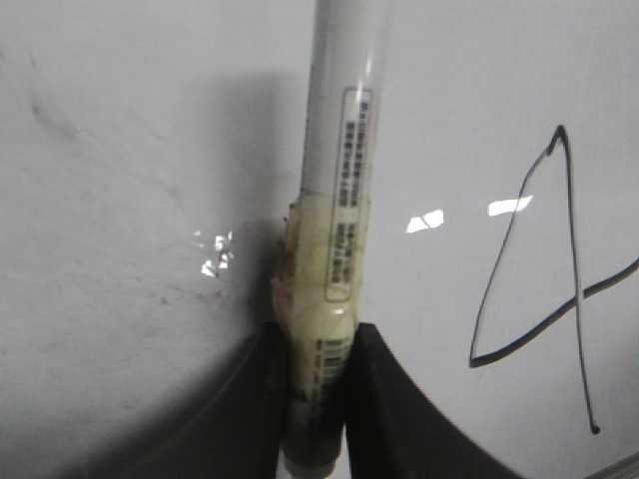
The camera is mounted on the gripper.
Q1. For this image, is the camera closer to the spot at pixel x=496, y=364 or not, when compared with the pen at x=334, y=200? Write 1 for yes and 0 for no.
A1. 0

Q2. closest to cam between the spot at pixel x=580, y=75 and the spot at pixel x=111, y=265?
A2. That's the spot at pixel x=111, y=265.

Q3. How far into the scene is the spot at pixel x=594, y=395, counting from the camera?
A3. Estimated at 18.1 centimeters.

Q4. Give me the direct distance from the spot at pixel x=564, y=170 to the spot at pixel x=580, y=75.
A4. approx 3.2 centimeters

